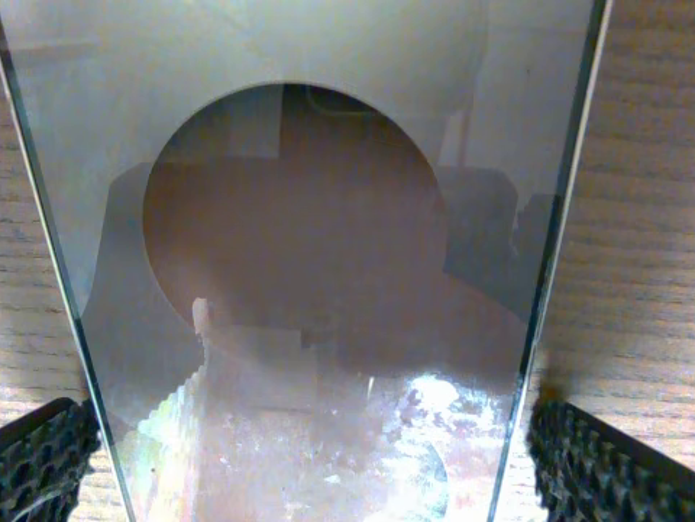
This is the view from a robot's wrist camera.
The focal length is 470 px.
Estimate how far from the lens the point at (692, 424) is.
Answer: 99 millimetres
What is the distance between the camera and the point at (177, 225)?
Answer: 78 millimetres
The point at (148, 187) is how far from the camera?
Answer: 75 millimetres
What depth would a depth sensor at the camera report for the point at (257, 219)?
Answer: 78 millimetres
camera to the point at (222, 277) distance pls
Answer: 83 millimetres
Give the depth of the point at (74, 229) relative to the camera.
Answer: 78 millimetres
what is distance of the point at (526, 54) to the camera
Answer: 69 millimetres
What's the spatial distance between the point at (148, 187) and the point at (257, 219)?
Answer: 19 millimetres
